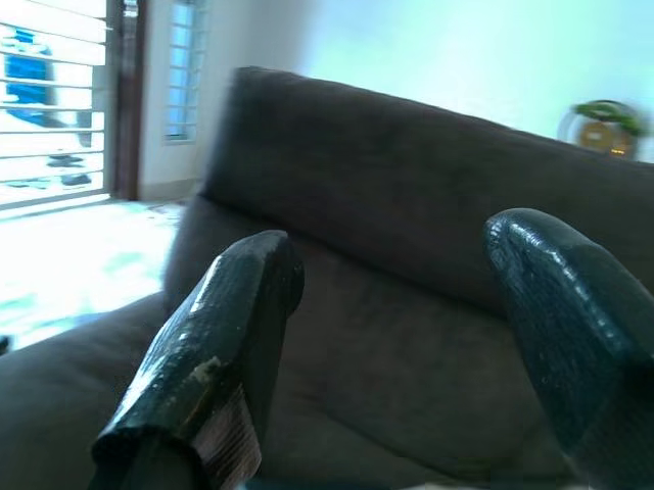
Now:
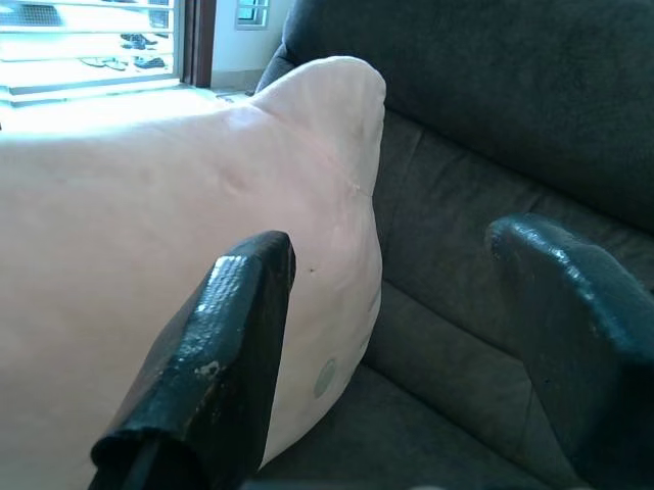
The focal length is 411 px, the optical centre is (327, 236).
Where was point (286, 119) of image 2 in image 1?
hidden
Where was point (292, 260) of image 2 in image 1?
on the gripper
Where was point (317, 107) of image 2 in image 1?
hidden
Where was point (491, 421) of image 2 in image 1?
out of view
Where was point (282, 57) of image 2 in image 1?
[202, 195]
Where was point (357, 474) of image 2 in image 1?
out of view
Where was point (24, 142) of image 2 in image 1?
out of view
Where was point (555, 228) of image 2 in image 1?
on the gripper
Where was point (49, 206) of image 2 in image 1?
out of view
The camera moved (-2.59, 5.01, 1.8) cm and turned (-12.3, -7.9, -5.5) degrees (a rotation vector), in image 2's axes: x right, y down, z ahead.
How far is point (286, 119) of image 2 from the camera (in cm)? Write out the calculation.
Match in image 1: hidden, so can't triangulate
Depth ≈ 28.8 cm
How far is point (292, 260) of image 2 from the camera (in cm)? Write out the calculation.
Match in image 1: it moves with the camera, so can't triangulate
Depth ≈ 10.2 cm
